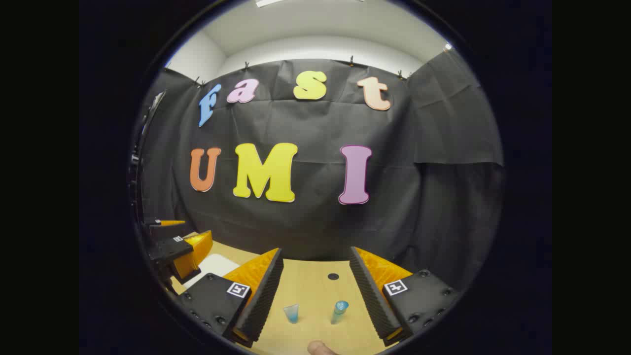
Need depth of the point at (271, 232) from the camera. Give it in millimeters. Roughly 865 millimeters.
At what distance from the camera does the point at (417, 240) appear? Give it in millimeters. 845 millimeters or so.
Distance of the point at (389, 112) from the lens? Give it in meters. It's 0.761 meters away.
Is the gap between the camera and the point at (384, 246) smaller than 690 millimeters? no
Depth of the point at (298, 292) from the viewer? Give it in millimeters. Its depth is about 586 millimeters.
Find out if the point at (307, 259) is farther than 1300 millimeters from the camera no
